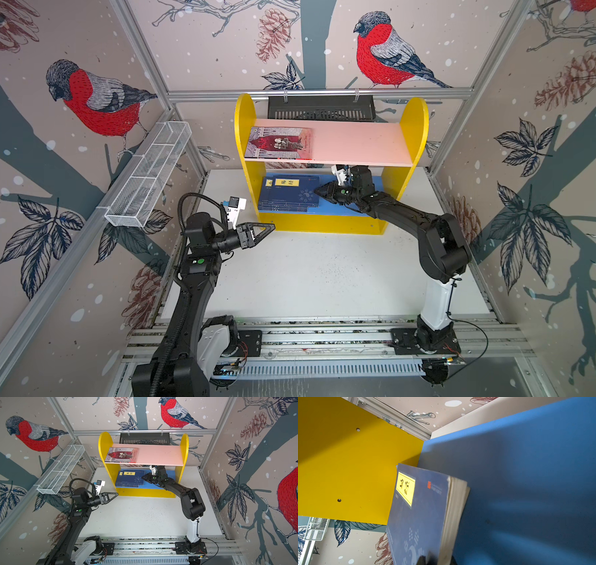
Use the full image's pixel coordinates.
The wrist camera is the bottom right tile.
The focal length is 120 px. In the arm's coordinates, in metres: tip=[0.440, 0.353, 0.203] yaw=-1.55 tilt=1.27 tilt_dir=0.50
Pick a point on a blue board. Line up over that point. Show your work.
Blue board: at (536, 496)
Going straight down, the gripper lands at: (472, 562)
Offset right in the picture ≈ 0.067 m
Offset up in the picture ≈ 0.035 m
Picture right, in the arm's axes = (cos(yaw), sin(yaw)) = (cos(-1.55), sin(-1.55)) = (0.021, -1.000)
Picture up, in the arm's axes = (-sin(yaw), cos(yaw)) = (1.000, 0.021)
Move = offset right × picture right + offset up × picture up = 0.067 × (0.021, -1.000) + 0.035 × (1.000, 0.021) = (0.036, -0.066) m
Target = tip + move = (0.440, 0.353) + (0.036, -0.066) = (0.476, 0.287) m
Distance to move = √(0.036² + (-0.066)²) = 0.075 m
Lined up to begin with (within 0.02 m)? 0.075 ≥ 0.02, so no
